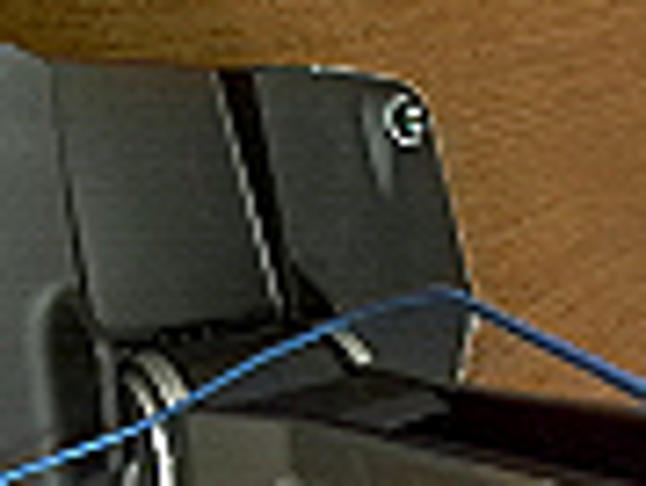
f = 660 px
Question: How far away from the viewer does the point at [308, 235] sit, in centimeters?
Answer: Maybe 60.3 centimeters.

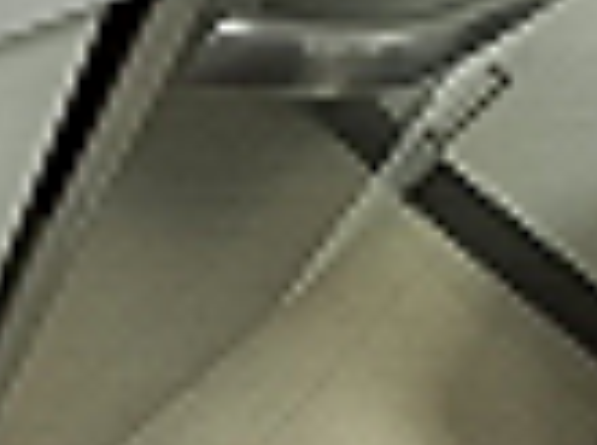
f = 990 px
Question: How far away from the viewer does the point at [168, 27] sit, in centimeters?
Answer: Maybe 32.6 centimeters.

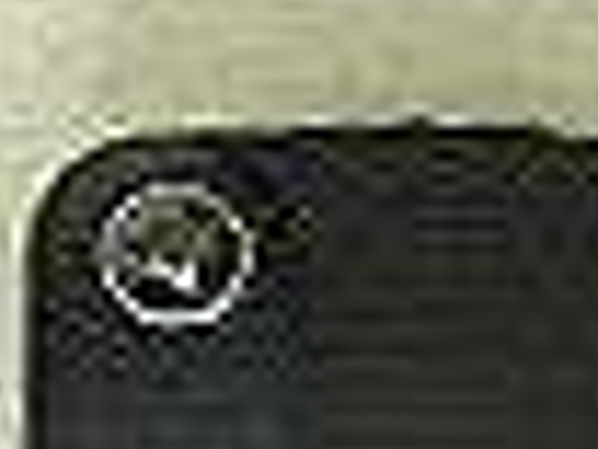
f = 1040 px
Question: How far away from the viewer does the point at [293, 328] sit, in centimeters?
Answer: Maybe 41.2 centimeters.

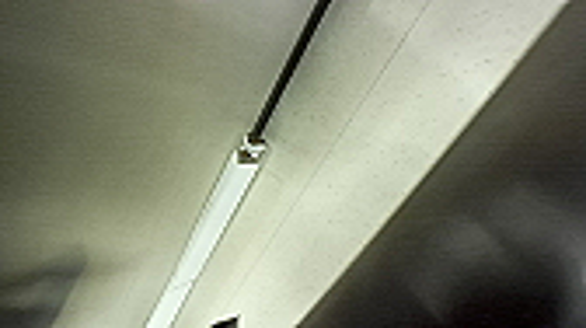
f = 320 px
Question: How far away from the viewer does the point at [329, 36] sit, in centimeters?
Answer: Maybe 69.4 centimeters.

